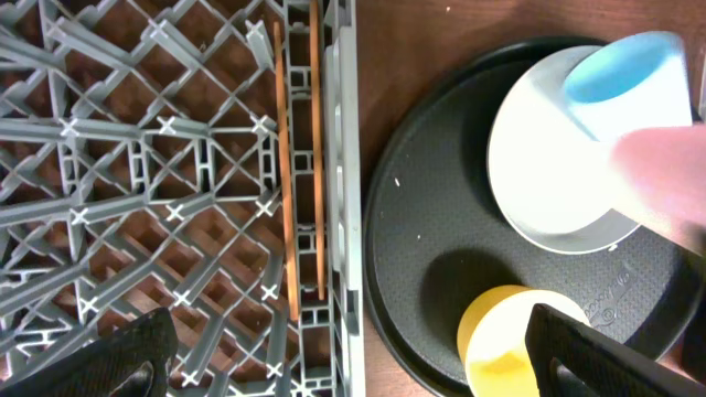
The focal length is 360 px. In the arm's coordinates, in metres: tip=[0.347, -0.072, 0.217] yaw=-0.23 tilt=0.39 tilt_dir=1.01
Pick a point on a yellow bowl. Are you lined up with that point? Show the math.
Yellow bowl: at (493, 354)
Going straight down, the gripper lands at: (319, 217)
Error right in the picture ≈ 0.166 m
Error up in the picture ≈ -0.135 m
Picture right, in the arm's axes = (cos(yaw), sin(yaw)) = (cos(-0.23), sin(-0.23)) = (0.974, -0.228)
Picture up, in the arm's axes = (-sin(yaw), cos(yaw)) = (0.228, 0.974)
Move = error right × picture right + error up × picture up = 0.166 × (0.974, -0.228) + (-0.135) × (0.228, 0.974) = (0.131, -0.169) m
New position = tip + move = (0.347, -0.072) + (0.131, -0.169) = (0.478, -0.241) m
Length of the move = √(0.131² + (-0.169)²) = 0.214 m
Lined up (within 0.02 m)? 0.214 ≥ 0.02, so no
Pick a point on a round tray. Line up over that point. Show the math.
Round tray: at (447, 251)
Going straight down, the gripper lands at: (319, 217)
Error right in the picture ≈ 0.121 m
Error up in the picture ≈ -0.037 m
Picture right, in the arm's axes = (cos(yaw), sin(yaw)) = (cos(-0.23), sin(-0.23)) = (0.974, -0.228)
Picture up, in the arm's axes = (-sin(yaw), cos(yaw)) = (0.228, 0.974)
Move = error right × picture right + error up × picture up = 0.121 × (0.974, -0.228) + (-0.037) × (0.228, 0.974) = (0.109, -0.064) m
New position = tip + move = (0.347, -0.072) + (0.109, -0.064) = (0.456, -0.136) m
Length of the move = √(0.109² + (-0.064)²) = 0.126 m
Lined up before moving (within 0.02 m)? 0.126 ≥ 0.02, so no
